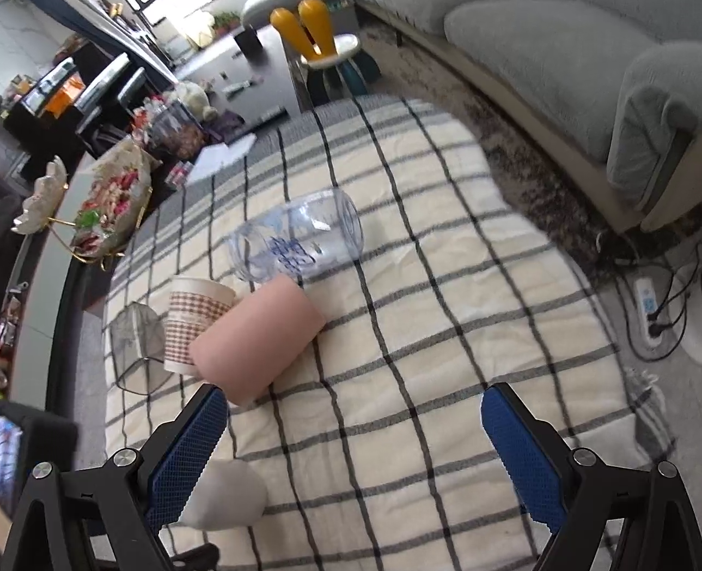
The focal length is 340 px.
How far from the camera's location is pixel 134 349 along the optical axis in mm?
302

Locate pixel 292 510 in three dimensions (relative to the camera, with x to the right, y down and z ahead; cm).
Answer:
(-4.9, 18.8, 23.3)

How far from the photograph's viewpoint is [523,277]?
257mm

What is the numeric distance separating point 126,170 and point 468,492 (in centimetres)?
89.8

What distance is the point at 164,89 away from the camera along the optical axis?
2.412 meters

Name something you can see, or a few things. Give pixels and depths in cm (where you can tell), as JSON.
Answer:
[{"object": "pink cup", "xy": [257, 345], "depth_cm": 25.2}, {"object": "cloth", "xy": [431, 356], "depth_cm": 25.7}, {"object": "clear glass", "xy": [134, 350]}, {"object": "patterned paper cup", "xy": [194, 320], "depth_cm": 29.1}, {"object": "grey sofa", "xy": [594, 29]}, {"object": "clear printed tumbler", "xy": [298, 244]}]

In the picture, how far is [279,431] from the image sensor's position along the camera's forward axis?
269 mm

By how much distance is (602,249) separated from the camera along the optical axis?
66.6 centimetres

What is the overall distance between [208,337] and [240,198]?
237 mm

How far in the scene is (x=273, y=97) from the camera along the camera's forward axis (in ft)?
2.409

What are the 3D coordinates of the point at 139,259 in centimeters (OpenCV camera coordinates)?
(-34.1, -4.3, 46.3)

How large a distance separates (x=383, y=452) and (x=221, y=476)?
12.9cm

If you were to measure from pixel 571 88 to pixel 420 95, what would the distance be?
834 mm

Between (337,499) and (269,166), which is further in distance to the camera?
(269,166)

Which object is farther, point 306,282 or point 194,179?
point 194,179

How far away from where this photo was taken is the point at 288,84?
752 millimetres

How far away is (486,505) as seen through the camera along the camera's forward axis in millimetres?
190

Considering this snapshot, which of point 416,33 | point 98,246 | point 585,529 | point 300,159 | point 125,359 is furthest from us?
point 416,33
